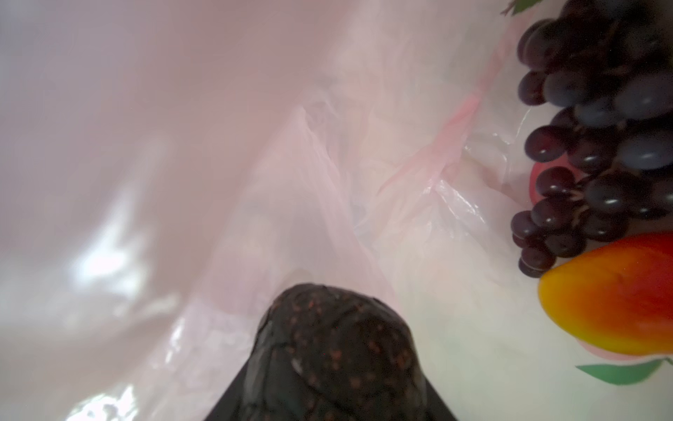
If I'm looking through this camera, how far away is the point at <576, 138>?

I'd estimate 0.122m.

distance camera the point at <275, 359>

Estimated at 0.067m.

Who's farther from the camera here, the point at <604, 365> or the point at <460, 356>?

The more distant is the point at <460, 356>.

Could you tell me how far apart the point at <576, 138> and the point at <593, 304> really are?

Just about 0.085m.

I want to know how far the point at <532, 149> is from the camera.

It's 0.137m away.

Is the point at <593, 304> less than 0.06m out from the lens?

No.

